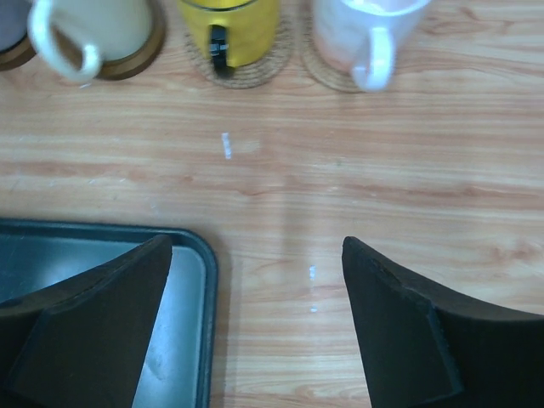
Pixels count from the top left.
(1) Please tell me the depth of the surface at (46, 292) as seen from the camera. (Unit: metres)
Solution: Depth: 0.084 metres.
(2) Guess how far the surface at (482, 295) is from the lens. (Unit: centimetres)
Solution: It's 29.3 centimetres away.
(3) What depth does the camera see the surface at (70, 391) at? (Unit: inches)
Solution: It's roughly 3.0 inches from the lens.
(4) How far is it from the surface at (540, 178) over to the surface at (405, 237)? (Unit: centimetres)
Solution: They're about 14.1 centimetres apart.
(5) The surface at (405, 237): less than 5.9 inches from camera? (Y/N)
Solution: N
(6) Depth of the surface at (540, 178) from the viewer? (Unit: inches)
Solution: Looks like 12.0 inches.
